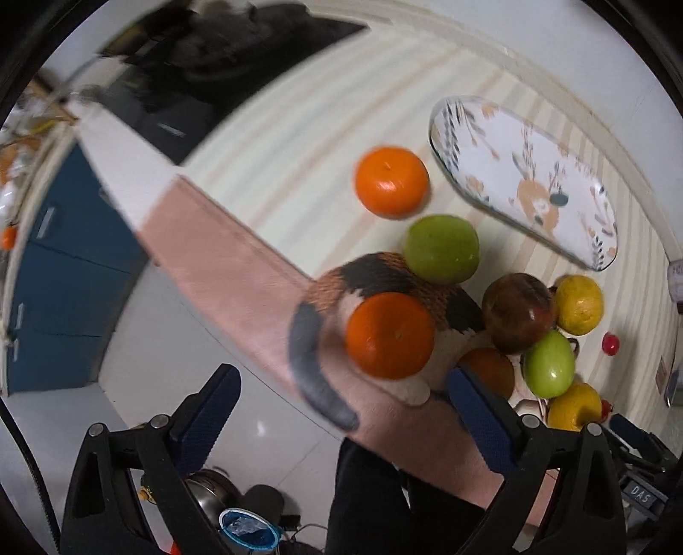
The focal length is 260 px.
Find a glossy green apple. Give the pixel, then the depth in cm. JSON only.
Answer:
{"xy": [442, 249], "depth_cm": 17.4}

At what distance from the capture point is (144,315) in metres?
1.050

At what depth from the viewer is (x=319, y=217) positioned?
234 millimetres

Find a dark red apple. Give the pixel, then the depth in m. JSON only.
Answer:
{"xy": [519, 313], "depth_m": 0.157}

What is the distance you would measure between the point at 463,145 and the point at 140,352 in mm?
1500

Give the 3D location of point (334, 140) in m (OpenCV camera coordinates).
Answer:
(-0.009, -0.158, 0.245)

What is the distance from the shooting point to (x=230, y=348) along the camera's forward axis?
3.322ft

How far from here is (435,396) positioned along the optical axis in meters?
0.206

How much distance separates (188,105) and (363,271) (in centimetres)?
36.6

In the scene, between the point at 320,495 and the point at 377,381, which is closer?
the point at 377,381

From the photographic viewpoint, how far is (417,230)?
0.184 m

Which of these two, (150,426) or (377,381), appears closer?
(150,426)

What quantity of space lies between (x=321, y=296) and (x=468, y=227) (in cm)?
13.3

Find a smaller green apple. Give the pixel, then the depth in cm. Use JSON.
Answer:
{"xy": [550, 363], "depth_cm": 15.9}

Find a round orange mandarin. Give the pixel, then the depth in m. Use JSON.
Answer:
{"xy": [389, 335], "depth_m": 0.167}

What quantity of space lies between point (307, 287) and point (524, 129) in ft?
1.042

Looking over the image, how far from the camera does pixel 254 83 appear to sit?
0.869 feet

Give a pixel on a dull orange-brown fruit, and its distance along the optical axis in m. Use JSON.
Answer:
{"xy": [491, 369], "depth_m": 0.162}

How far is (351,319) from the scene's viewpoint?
0.607 feet

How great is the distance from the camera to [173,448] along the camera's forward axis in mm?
60

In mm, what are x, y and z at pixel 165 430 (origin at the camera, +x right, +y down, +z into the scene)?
(-59, 46, 63)

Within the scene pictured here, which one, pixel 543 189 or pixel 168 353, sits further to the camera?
pixel 168 353
